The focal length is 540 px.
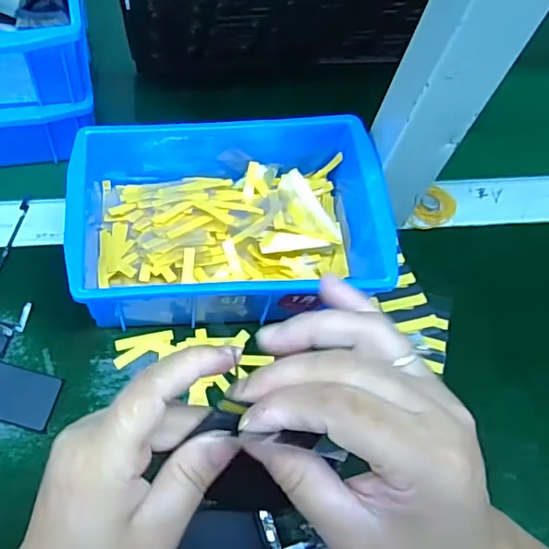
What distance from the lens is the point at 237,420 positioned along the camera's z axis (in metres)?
0.215

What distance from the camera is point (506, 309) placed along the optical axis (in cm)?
41.5

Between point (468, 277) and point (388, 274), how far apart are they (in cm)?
10.2

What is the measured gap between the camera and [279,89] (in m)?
0.559

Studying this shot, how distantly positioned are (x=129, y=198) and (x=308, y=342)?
220 millimetres

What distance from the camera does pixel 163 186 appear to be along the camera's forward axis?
1.325 ft

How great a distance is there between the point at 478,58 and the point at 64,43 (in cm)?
24.1

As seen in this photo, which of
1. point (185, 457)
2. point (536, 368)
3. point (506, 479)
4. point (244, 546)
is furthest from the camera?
point (536, 368)

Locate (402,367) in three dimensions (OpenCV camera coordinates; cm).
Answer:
(4.7, 3.6, 21.9)

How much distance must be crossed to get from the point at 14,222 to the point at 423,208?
0.316 meters

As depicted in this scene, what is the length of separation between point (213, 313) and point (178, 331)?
0.027 metres

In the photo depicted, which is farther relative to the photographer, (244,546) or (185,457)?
(244,546)

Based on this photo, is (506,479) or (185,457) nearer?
(185,457)

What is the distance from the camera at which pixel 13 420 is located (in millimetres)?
318

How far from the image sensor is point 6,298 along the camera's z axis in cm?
35.6

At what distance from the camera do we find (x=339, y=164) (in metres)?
0.418

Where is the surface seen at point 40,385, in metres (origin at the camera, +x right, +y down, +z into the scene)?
(-0.155, 0.074, 0.331)

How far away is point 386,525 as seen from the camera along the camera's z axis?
0.197 m

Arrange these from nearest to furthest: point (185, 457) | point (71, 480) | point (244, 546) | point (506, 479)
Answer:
point (71, 480), point (185, 457), point (244, 546), point (506, 479)

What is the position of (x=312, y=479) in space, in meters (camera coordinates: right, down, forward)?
(0.013, 0.077, 0.204)

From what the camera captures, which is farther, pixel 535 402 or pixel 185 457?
pixel 535 402

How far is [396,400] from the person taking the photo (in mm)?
200

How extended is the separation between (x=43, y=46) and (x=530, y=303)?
371 mm
